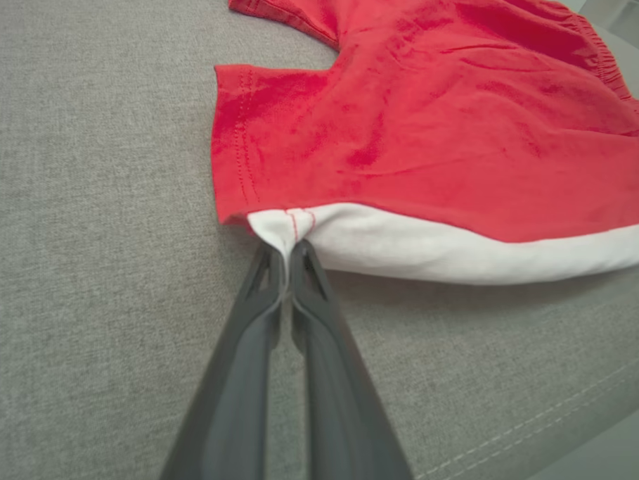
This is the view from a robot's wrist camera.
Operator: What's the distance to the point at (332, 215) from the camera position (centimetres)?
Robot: The point at (332, 215) sits about 10.9 cm away.
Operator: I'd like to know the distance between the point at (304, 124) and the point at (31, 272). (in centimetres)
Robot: Roughly 12.6 cm.
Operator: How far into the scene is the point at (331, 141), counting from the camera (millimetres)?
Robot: The camera is 162 mm from the point at (331, 141).
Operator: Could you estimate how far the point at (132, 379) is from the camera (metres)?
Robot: Depth: 0.102 m.
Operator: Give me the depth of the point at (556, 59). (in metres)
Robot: Its depth is about 0.246 m.
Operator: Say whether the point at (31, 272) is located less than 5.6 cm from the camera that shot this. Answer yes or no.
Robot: no
